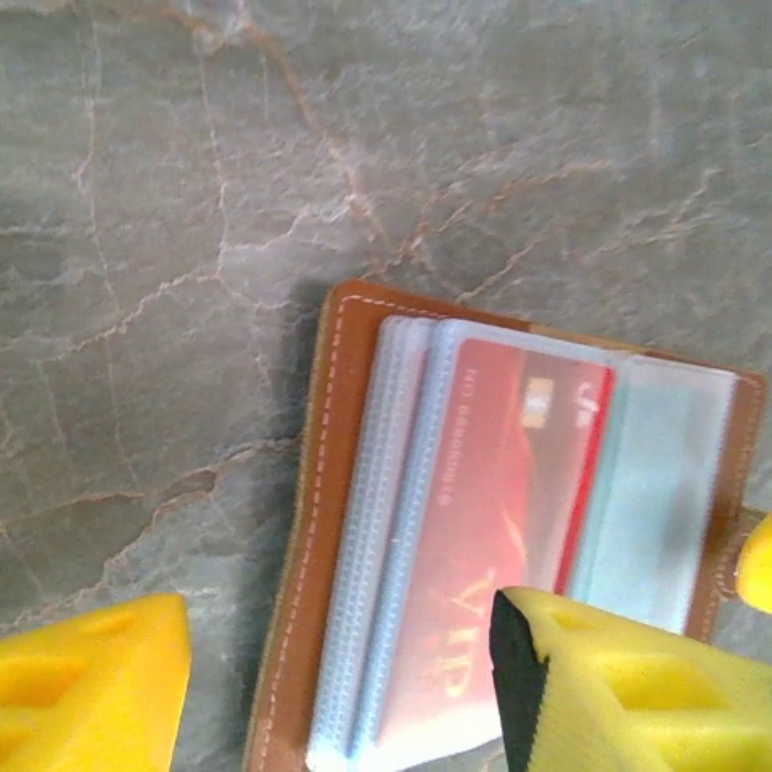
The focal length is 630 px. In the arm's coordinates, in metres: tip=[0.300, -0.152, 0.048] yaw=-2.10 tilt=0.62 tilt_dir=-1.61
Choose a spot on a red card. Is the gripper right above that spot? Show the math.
Red card: pixel (517, 499)
Spot straight below the gripper: (242, 538)
Error right in the image ~ 0.056 m
Error up in the image ~ 0.001 m
Image right, in the arm's axes = (cos(yaw), sin(yaw)) = (cos(-2.10), sin(-2.10)) = (-0.505, -0.863)
Image up, in the arm's axes = (-sin(yaw), cos(yaw)) = (0.863, -0.505)
Move = error right * image right + error up * image up = 0.056 * (-0.505, -0.863) + 0.001 * (0.863, -0.505) = (-0.027, -0.049) m
New position = tip + move = (0.300, -0.152) + (-0.027, -0.049) = (0.273, -0.201) m
Distance to move = sqrt((-0.027)**2 + (-0.049)**2) = 0.056 m
Lined up (within 0.02 m)? 0.056 >= 0.02, so no
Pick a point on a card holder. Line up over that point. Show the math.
Card holder: pixel (336, 435)
Spot straight below the gripper: (242, 538)
Error right in the image ~ 0.016 m
Error up in the image ~ 0.021 m
Image right, in the arm's axes = (cos(yaw), sin(yaw)) = (cos(-2.10), sin(-2.10)) = (-0.505, -0.863)
Image up, in the arm's axes = (-sin(yaw), cos(yaw)) = (0.863, -0.505)
Move = error right * image right + error up * image up = 0.016 * (-0.505, -0.863) + 0.021 * (0.863, -0.505) = (0.010, -0.024) m
New position = tip + move = (0.300, -0.152) + (0.010, -0.024) = (0.310, -0.176) m
Distance to move = sqrt(0.010**2 + (-0.024)**2) = 0.026 m
Already lined up (within 0.02 m)? 0.026 >= 0.02, so no
